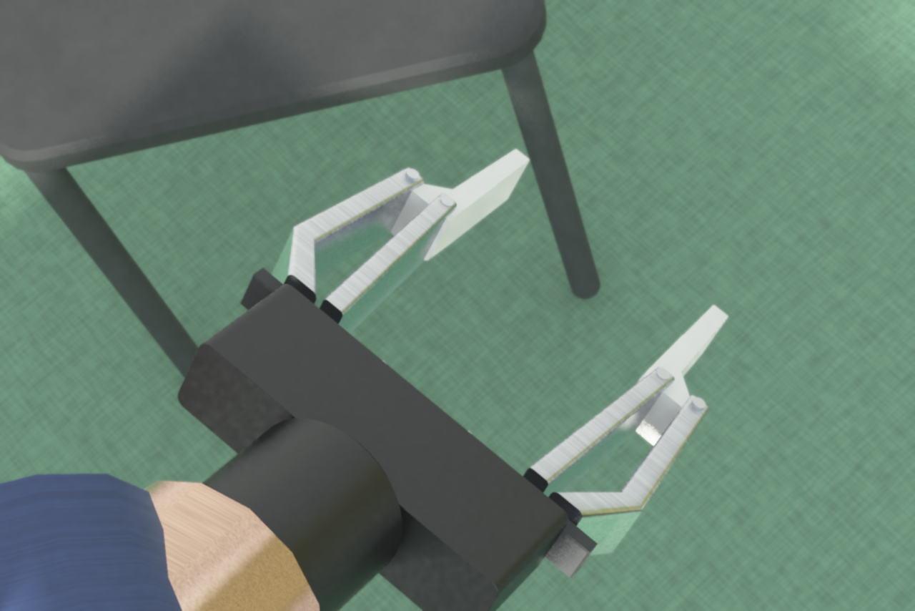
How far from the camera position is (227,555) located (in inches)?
21.60

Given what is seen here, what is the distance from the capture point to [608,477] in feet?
6.29

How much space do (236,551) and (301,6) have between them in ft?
3.68

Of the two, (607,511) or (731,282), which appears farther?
(731,282)

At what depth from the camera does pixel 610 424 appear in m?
0.67

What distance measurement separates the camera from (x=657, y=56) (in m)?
2.09

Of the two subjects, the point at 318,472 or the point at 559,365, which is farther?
the point at 559,365

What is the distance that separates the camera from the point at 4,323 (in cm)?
209.8

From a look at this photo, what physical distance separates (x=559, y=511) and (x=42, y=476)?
0.568 feet

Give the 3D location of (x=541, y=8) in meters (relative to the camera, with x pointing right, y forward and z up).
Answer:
(0.063, 1.597, 0.222)

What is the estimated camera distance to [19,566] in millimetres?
508

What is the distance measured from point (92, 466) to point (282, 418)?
1430mm

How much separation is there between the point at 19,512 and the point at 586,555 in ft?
0.63

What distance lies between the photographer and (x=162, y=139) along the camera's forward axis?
5.320ft

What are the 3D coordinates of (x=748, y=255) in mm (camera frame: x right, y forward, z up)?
(270, 1983, 47)

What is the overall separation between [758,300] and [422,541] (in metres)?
1.38

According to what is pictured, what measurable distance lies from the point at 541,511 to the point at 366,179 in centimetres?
147.6

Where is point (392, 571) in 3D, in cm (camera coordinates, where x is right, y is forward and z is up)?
(-1.9, 62.5, -7.8)

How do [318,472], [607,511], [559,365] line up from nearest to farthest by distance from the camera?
[318,472] < [607,511] < [559,365]

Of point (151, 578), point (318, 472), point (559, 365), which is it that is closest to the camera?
point (151, 578)

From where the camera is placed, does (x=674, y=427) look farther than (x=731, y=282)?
No

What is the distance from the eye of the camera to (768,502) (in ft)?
6.17

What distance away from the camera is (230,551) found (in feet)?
1.80
